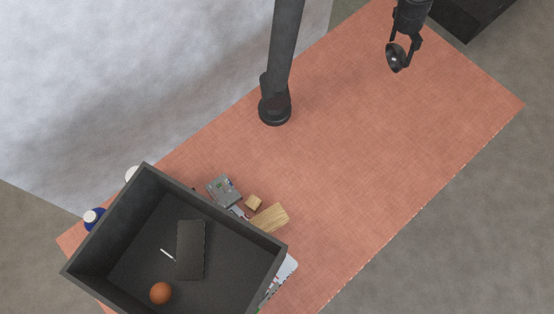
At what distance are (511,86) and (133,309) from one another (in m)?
2.37

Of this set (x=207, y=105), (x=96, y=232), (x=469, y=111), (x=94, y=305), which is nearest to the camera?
(x=96, y=232)

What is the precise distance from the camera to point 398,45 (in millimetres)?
1016

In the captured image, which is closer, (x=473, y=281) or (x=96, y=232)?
(x=96, y=232)

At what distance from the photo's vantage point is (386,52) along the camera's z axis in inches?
42.27

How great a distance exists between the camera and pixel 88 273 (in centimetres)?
93.9

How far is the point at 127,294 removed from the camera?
1.02 metres

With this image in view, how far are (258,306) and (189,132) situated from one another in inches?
34.35

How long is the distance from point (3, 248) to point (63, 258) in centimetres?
31.2

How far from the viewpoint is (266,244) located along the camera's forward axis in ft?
3.15

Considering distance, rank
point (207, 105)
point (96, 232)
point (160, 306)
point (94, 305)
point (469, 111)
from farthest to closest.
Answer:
point (94, 305), point (207, 105), point (469, 111), point (160, 306), point (96, 232)

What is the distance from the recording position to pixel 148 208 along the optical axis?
1068 mm

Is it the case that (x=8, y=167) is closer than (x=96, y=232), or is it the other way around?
(x=96, y=232)

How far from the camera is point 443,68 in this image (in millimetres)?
1300

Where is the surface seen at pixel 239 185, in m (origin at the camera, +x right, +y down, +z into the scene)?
(-0.111, 0.084, 1.146)

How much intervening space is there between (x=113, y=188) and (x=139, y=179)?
70.3 cm

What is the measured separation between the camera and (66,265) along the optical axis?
33.27 inches

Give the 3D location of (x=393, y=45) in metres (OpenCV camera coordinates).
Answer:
(0.304, -0.290, 1.012)

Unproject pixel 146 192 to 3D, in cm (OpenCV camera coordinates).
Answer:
(-33.8, 9.3, 101.1)

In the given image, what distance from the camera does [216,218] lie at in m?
1.05

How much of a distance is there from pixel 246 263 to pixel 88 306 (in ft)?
3.98

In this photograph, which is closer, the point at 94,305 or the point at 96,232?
the point at 96,232

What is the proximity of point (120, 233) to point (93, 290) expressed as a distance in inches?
7.28
